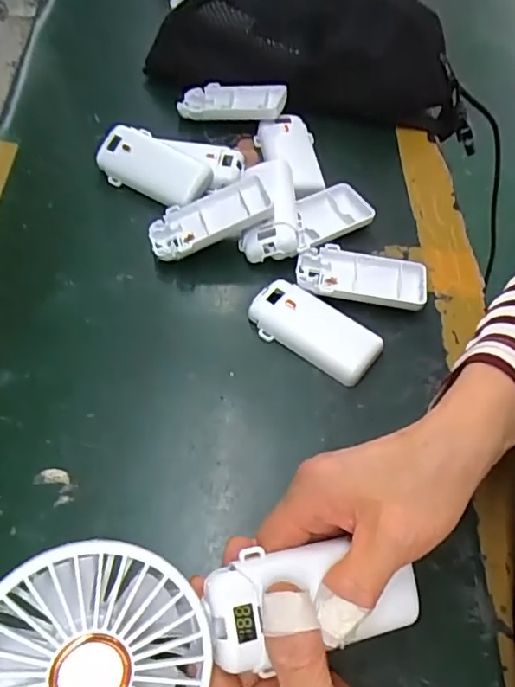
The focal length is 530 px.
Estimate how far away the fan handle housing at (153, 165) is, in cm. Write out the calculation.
Edge pixels: (99, 146), (208, 188)
Actual span ≈ 9.5 cm
Span in the image = √((208 - 99)² + (188 - 146)²) = 117 px
Distance from the camera = focal length · actual span / span in the image = 530 · 9.5 / 117 = 43.0 cm
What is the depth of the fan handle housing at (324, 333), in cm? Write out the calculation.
Edge pixels: (253, 298), (370, 366)
Actual span ≈ 9.5 cm
Span in the image = √((370 - 253)² + (366 - 298)²) = 135 px
Distance from the camera = focal length · actual span / span in the image = 530 · 9.5 / 135 = 37.3 cm
